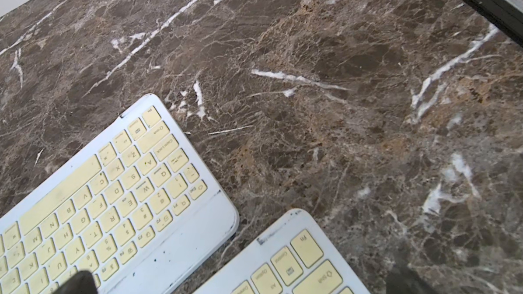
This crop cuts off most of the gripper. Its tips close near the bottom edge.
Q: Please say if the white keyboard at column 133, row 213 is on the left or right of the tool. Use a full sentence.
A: The white keyboard at column 133, row 213 is positioned to the gripper's left.
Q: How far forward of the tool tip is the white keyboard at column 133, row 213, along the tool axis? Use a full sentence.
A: Moving straight along its axis, the tool tip reaches the level of the white keyboard at column 133, row 213 after 11.3 centimetres.
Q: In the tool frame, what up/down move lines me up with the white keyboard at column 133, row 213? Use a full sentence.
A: The gripper's vertical error to the white keyboard at column 133, row 213, expressed in its own frame, is 8.1 centimetres down.
